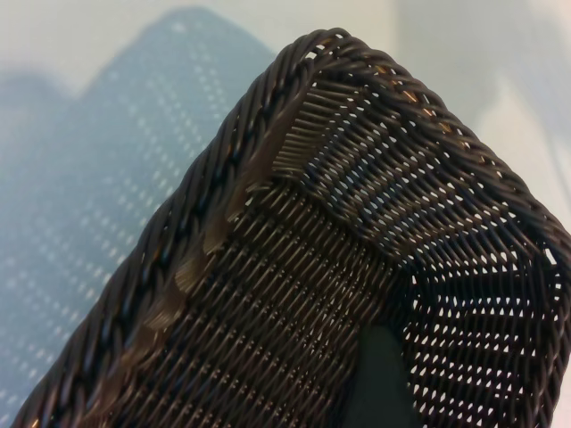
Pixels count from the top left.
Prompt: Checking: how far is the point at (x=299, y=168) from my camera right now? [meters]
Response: Close to 0.331 meters.

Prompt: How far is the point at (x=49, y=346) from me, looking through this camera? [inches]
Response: Around 10.6 inches.

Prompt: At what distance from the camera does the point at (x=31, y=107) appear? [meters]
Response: I'd say 0.288 meters.

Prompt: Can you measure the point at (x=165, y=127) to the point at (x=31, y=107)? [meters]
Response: It comes to 0.082 meters.

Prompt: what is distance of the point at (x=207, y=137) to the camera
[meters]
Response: It's 0.339 meters away.

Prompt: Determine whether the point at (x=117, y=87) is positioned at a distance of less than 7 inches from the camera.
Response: No

